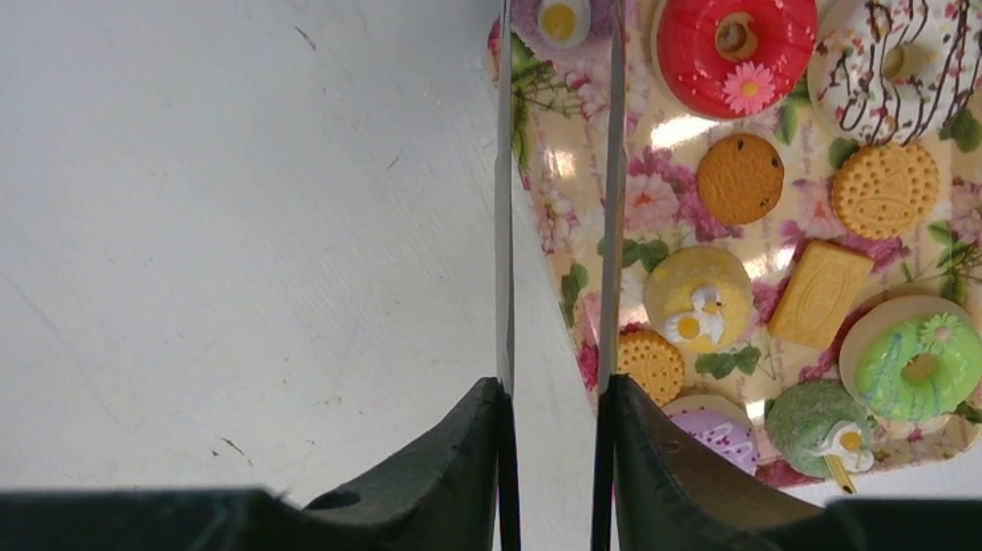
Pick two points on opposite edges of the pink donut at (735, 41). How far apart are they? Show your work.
Physical size ≈ 6.3 cm
Edges: (654, 57), (809, 57)
Size in the image = 809 - 654 = 155 px
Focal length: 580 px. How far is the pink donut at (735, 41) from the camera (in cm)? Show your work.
Distance = focal length * physical size / size in the image = 580 * 6.3 / 155 = 23.6 cm
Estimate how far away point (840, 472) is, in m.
0.316
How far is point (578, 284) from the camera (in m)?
0.315
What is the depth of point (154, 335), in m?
0.350
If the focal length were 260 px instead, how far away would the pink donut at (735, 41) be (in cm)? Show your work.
Distance = focal length * physical size / size in the image = 260 * 6.3 / 155 = 10.6 cm
